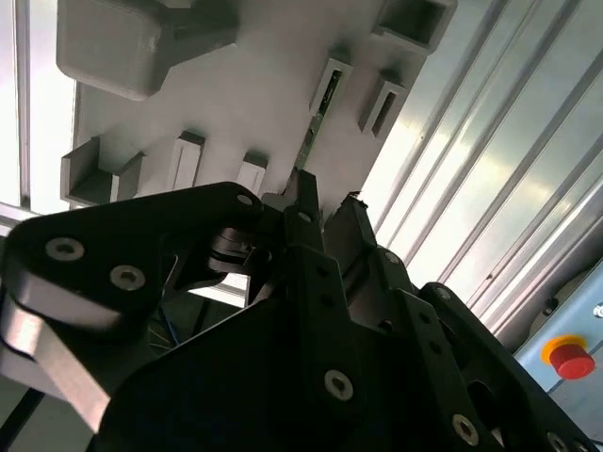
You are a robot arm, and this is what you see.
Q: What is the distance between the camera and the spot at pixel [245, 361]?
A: I'd say 6.8 cm.
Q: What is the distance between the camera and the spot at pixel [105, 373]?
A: I'd say 6.2 cm.
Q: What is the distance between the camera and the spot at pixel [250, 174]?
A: I'd say 26.6 cm.
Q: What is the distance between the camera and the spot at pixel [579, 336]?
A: I'd say 30.4 cm.
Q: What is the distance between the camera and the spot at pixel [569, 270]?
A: I'd say 32.1 cm.
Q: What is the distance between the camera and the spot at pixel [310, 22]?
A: I'd say 22.6 cm.
